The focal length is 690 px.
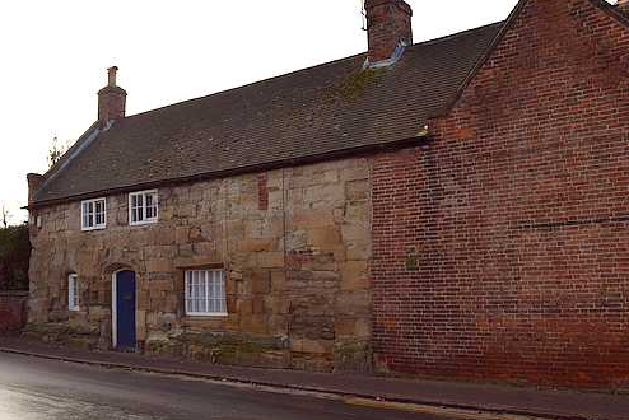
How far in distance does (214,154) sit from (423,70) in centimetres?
594

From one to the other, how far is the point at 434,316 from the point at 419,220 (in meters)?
1.90

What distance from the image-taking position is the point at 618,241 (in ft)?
38.1

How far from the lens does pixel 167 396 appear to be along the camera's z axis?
12.0m

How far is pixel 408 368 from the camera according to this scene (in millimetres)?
13690

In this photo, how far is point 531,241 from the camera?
41.0ft

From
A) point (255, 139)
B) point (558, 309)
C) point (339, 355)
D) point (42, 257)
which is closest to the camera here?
point (558, 309)

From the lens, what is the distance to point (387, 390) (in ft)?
40.2

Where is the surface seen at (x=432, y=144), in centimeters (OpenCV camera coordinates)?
(236, -131, 1376)

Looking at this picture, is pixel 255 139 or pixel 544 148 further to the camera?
pixel 255 139

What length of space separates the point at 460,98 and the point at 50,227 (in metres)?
15.0

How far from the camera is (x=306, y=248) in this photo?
15.5 m

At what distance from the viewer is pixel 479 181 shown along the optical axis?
13135 mm

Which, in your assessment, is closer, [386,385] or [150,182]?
[386,385]

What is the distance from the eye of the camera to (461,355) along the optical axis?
13.1 meters

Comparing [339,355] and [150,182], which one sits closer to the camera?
[339,355]

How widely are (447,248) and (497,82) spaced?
3.34m

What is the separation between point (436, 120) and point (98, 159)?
45.9 feet

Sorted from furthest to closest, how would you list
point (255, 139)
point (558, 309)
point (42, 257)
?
1. point (42, 257)
2. point (255, 139)
3. point (558, 309)

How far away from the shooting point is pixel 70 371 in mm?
15754

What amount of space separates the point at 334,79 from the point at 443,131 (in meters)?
6.25

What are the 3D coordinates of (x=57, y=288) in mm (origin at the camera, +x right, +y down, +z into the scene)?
(-8127, 2479, 22066)

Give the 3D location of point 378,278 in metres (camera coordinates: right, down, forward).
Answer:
(1.33, 1.40, 14.21)
